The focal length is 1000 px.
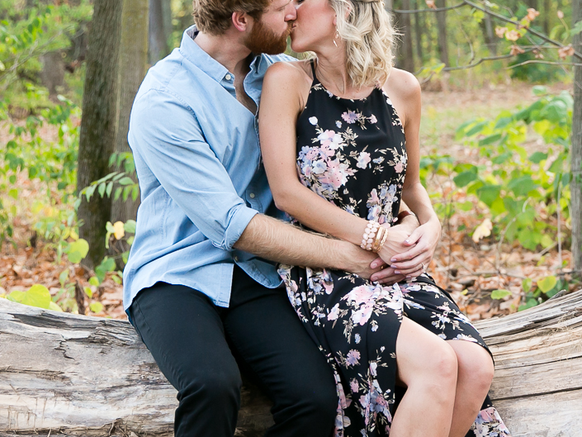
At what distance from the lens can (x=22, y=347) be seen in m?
3.26

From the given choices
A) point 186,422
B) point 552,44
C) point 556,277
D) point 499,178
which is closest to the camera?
point 186,422

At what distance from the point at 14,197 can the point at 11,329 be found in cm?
491

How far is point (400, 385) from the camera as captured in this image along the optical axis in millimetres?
2854

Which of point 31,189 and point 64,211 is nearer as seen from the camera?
point 64,211

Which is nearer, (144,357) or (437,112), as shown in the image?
(144,357)

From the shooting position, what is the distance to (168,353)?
2.86 metres

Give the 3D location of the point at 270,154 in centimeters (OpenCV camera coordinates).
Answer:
(-6, -20, 309)

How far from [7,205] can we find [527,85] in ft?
51.9

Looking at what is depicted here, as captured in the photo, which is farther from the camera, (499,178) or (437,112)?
(437,112)

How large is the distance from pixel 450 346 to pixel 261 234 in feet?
2.14

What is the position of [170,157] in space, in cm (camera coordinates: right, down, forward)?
(-35, -18, 305)

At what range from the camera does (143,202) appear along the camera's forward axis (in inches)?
128

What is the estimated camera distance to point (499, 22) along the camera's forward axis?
5.18m

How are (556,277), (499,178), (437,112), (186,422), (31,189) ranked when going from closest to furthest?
(186,422)
(556,277)
(499,178)
(31,189)
(437,112)

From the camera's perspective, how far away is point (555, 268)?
6.38 m

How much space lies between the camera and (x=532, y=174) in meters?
6.78

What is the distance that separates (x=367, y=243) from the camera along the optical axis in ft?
10.0

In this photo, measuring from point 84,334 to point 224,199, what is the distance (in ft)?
2.30

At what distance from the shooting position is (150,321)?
2.99m

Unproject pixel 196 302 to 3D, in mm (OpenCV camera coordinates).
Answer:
(-271, 247, 3000)

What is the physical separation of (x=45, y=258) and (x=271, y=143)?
16.2ft

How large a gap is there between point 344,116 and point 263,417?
953 mm
